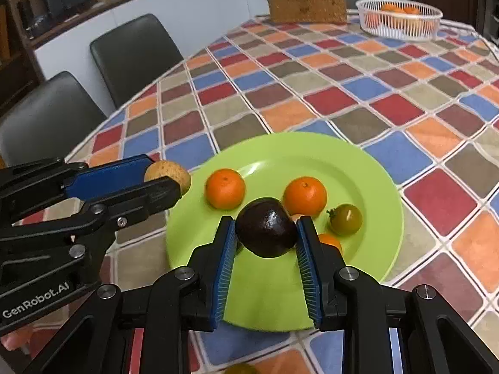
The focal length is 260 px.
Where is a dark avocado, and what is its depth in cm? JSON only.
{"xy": [266, 233], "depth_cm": 11.2}
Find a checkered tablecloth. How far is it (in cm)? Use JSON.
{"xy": [347, 98], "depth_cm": 39.3}
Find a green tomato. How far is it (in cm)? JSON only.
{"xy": [345, 218], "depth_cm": 20.5}
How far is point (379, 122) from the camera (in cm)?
33.6
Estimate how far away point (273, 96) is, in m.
0.432
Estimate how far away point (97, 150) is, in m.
0.410
